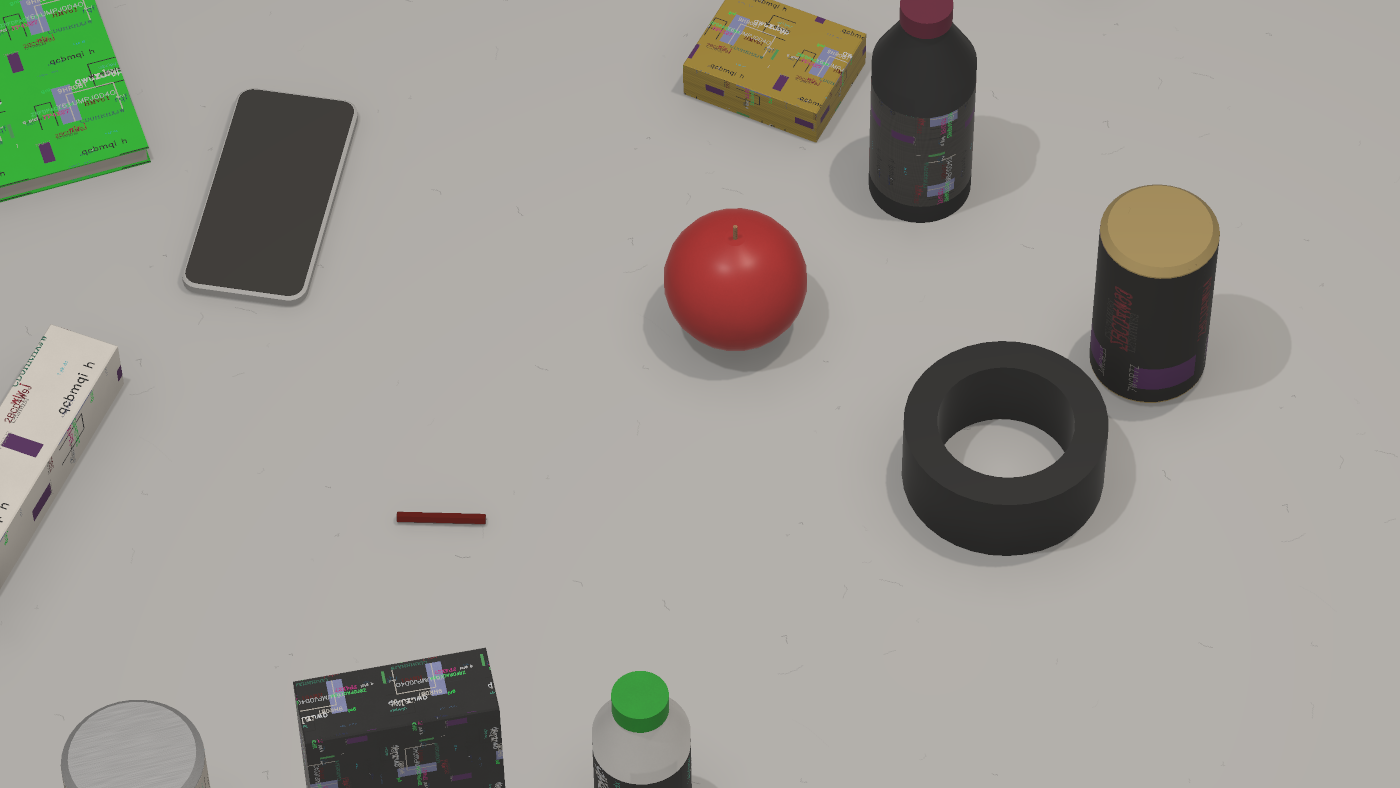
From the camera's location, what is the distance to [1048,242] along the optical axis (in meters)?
2.980

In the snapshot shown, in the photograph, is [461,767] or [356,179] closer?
[461,767]

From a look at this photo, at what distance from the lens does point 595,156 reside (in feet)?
9.915

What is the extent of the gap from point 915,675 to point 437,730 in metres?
0.329

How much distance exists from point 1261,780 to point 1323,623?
11.0cm

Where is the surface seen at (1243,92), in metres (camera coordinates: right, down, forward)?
(0.322, -0.179, 3.047)

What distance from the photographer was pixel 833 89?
118.86 inches

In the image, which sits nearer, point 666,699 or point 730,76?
point 666,699

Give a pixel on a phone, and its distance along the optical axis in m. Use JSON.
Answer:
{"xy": [270, 197], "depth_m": 2.995}

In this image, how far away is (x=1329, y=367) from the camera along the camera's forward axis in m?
2.923

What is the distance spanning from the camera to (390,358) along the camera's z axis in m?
2.933

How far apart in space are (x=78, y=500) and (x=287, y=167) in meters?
0.257

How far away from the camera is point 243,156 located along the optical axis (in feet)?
9.888

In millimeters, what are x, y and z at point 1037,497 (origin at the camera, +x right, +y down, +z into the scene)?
(184, 57, 2811)

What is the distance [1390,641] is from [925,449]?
275mm

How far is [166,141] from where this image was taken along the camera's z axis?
3.032 meters

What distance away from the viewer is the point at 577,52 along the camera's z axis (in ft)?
10.075

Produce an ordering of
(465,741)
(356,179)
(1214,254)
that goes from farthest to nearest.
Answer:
(356,179)
(1214,254)
(465,741)
